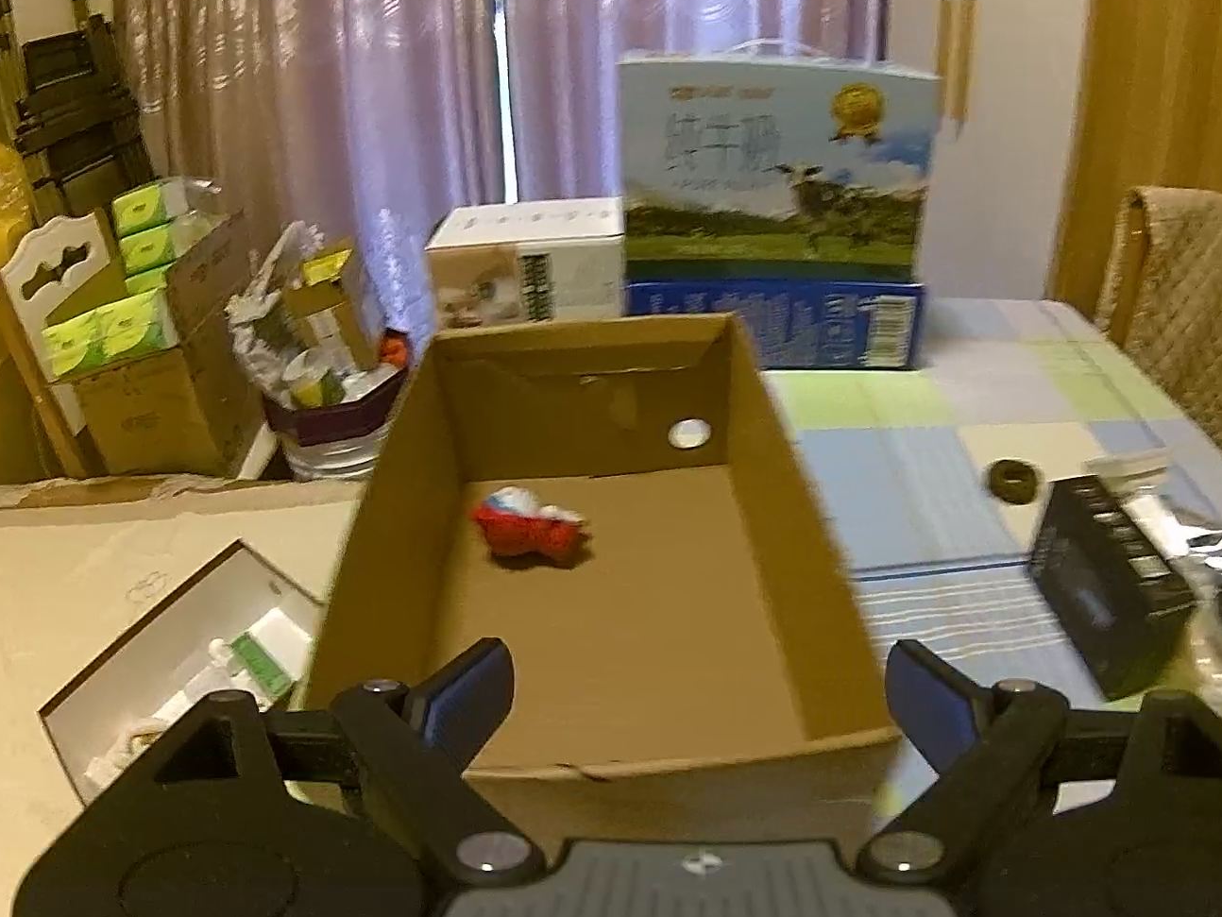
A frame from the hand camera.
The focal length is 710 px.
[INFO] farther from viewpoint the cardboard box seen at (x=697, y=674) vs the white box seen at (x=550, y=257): white box
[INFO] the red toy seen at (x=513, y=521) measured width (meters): 0.039
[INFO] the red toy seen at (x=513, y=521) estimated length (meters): 0.073
